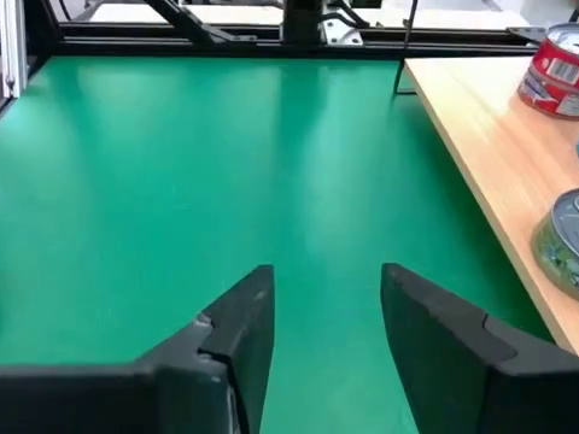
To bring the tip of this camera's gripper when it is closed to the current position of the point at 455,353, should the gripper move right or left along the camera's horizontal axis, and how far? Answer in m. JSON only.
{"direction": "right", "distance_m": 0.018}

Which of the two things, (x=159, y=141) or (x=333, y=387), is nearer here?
(x=333, y=387)

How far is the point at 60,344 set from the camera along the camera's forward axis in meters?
0.279

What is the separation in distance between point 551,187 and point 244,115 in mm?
326

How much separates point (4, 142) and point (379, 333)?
1.446ft

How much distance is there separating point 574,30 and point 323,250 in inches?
13.32

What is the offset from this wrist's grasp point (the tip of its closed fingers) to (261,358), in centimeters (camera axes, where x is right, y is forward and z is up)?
(-1.6, -2.5, -1.2)

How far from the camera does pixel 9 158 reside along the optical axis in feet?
1.350

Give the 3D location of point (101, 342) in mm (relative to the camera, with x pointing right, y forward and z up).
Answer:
(-135, 280, -91)

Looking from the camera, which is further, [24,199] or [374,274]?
[24,199]

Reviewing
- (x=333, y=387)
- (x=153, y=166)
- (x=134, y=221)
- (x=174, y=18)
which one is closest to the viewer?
(x=333, y=387)

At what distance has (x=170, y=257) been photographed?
331 millimetres

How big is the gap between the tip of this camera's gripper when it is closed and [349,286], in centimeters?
21.4

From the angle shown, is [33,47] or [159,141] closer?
[159,141]

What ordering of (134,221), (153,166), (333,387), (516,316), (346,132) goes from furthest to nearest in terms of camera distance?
1. (346,132)
2. (153,166)
3. (134,221)
4. (516,316)
5. (333,387)

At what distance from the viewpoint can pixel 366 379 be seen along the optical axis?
0.881 ft

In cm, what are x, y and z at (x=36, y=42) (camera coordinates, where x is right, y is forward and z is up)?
(-35.8, 55.0, 24.7)

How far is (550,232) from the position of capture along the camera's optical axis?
0.882 ft

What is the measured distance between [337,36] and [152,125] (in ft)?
0.976

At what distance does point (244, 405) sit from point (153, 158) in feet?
1.255

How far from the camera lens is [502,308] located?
1.011 ft

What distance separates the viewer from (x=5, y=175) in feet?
1.294

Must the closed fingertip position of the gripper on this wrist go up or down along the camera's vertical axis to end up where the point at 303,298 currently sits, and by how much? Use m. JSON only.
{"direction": "down", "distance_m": 0.045}

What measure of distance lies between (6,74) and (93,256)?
0.327 m

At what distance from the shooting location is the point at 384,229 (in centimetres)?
35.7

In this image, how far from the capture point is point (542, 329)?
29.8 cm

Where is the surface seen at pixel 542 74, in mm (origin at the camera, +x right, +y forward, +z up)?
(254, 391, 144)
